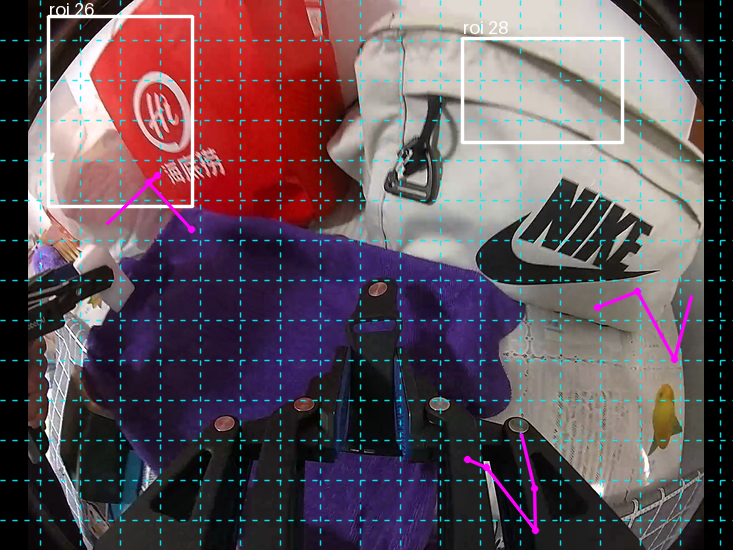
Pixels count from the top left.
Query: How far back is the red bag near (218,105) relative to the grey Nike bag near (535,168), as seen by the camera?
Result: My estimate is 20 mm.
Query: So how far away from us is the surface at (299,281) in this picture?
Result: Roughly 197 mm from the viewpoint.
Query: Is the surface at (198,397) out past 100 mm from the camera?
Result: Yep
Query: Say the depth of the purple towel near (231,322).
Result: I'd estimate 188 mm.
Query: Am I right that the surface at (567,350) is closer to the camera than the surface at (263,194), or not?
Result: Yep
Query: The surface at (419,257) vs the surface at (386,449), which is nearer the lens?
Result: The surface at (386,449) is closer to the camera.
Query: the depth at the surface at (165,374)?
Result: Somewhere near 163 mm.
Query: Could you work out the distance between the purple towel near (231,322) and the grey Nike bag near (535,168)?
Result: Just about 232 mm.
